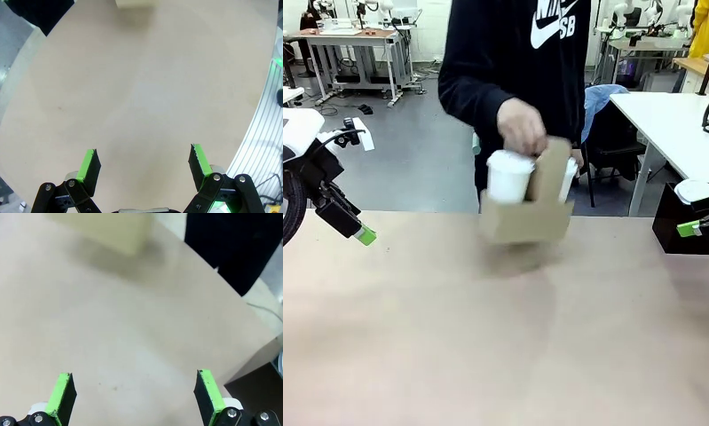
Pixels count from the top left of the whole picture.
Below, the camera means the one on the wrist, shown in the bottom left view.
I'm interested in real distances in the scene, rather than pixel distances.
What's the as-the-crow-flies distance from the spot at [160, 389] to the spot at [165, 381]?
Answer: 16 millimetres
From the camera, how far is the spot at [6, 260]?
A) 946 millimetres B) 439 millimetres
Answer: B
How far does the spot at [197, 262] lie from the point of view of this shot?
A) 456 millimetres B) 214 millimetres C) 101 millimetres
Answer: A
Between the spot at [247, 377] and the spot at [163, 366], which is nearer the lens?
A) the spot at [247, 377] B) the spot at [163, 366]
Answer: A
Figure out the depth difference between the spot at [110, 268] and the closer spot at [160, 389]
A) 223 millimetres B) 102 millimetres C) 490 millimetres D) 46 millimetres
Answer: B
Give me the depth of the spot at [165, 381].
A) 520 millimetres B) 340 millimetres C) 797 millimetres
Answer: B
